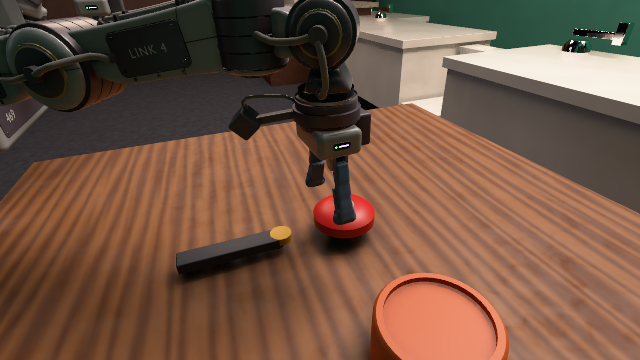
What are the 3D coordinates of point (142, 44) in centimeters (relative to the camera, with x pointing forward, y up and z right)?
(31.3, 12.7, -16.6)

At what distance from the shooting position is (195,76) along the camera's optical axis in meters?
4.807

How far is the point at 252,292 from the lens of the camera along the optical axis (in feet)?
1.264

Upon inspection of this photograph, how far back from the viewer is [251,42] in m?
0.291

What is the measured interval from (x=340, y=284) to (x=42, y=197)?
0.550 metres

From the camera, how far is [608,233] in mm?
452

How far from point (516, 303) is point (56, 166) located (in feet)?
2.742

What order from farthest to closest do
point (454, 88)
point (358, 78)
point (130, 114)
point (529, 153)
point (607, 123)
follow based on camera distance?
point (130, 114) > point (358, 78) > point (454, 88) > point (529, 153) > point (607, 123)

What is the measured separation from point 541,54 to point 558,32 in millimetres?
1573

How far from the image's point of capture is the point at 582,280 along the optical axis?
38.4cm

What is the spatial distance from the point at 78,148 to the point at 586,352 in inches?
128.85

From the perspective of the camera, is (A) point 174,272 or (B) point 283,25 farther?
(A) point 174,272

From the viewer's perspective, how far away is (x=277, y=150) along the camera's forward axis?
717 mm

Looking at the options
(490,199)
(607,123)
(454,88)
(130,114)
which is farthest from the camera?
(130,114)

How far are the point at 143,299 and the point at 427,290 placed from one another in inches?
12.28

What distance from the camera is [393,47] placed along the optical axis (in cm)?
228.4

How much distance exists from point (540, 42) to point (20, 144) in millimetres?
4527

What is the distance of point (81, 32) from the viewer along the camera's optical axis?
0.317m

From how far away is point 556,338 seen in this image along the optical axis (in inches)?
12.75

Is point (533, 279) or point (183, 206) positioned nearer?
point (533, 279)

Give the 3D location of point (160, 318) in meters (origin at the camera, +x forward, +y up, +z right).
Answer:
(0.359, -0.149, -0.171)

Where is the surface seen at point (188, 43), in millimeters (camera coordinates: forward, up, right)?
(306, 125, -120)

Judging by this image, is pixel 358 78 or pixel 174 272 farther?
pixel 358 78
